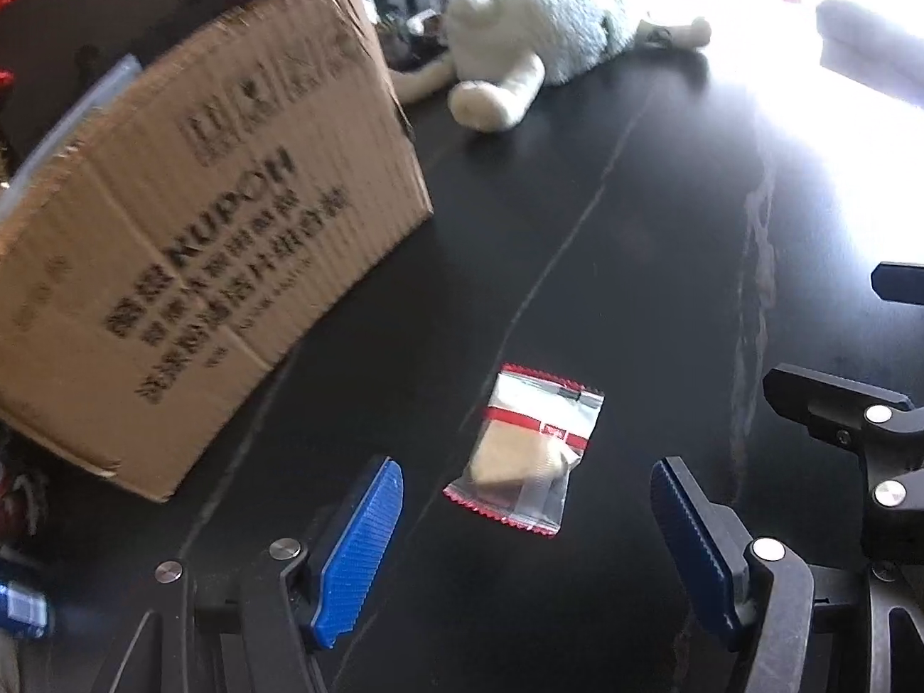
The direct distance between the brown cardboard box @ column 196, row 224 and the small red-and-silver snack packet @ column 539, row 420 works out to 15.7 cm.
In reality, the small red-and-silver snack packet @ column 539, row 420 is 3.8 cm wide.
